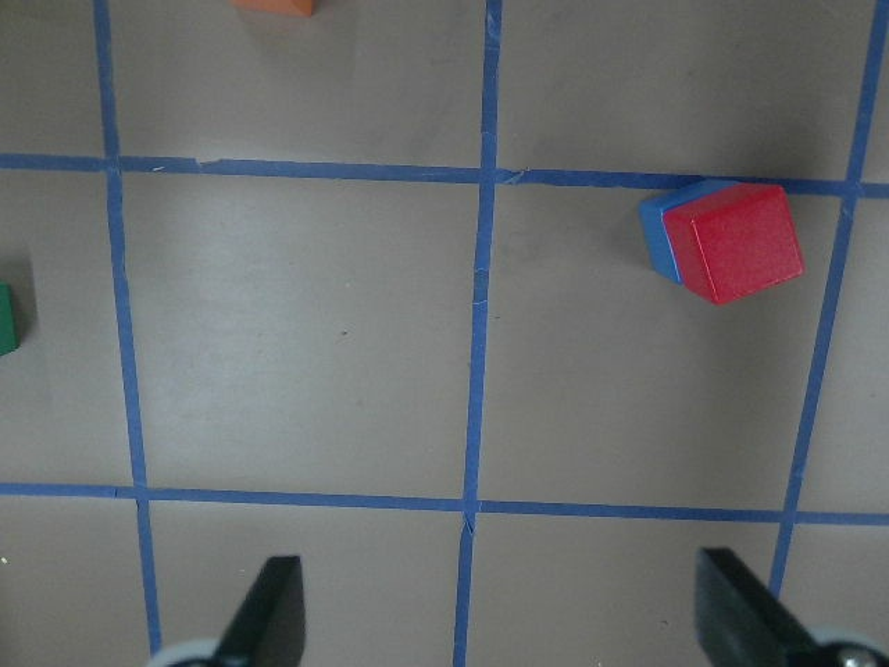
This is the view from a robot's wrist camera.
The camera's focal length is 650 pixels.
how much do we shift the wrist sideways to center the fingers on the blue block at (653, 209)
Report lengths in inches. right 4.3
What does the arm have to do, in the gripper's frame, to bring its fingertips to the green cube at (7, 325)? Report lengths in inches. left 12.4 / up 1.4 / forward 11.0
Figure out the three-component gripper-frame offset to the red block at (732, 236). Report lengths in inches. right 5.2 / up 3.6 / forward 7.2
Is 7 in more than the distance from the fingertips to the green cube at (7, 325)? No.
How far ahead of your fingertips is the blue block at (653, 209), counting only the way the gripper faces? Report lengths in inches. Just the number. 9.4
